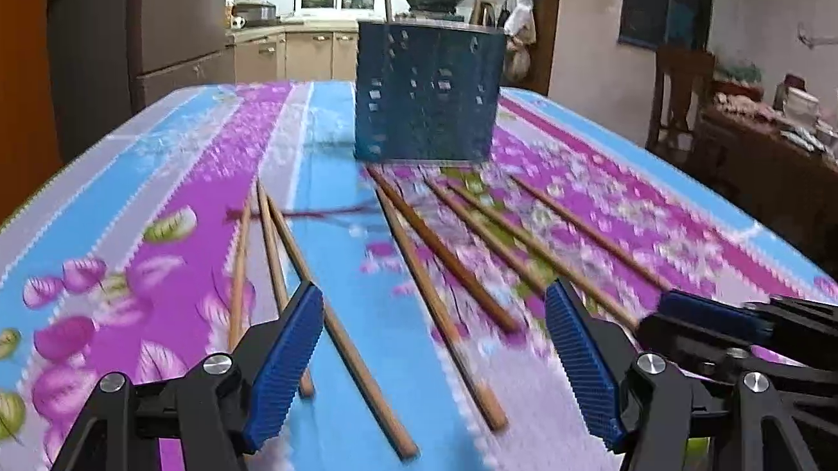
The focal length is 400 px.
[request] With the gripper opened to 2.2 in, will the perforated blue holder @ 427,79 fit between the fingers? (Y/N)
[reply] N
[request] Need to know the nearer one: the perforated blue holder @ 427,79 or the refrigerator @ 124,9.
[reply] The perforated blue holder is closest.
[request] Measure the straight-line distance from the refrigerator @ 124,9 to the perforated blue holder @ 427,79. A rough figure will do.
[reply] About 81 cm apart.
